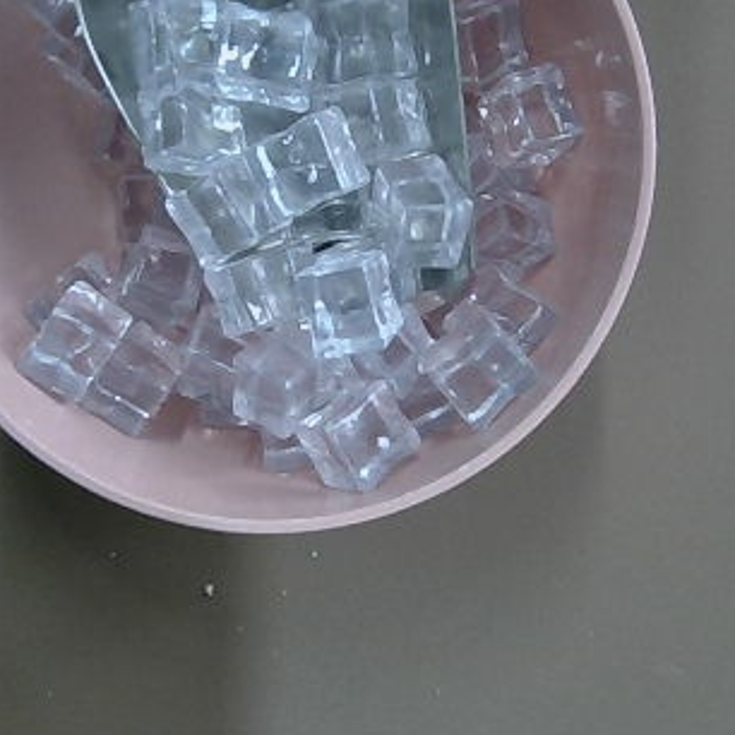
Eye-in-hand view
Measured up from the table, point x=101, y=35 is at 3 inches.
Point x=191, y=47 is 3 inches above the table.
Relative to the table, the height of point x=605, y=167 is 3 inches.
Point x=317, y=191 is 4 inches above the table.
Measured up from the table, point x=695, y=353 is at 0 inches.
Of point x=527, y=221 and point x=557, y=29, point x=527, y=221 is lower.
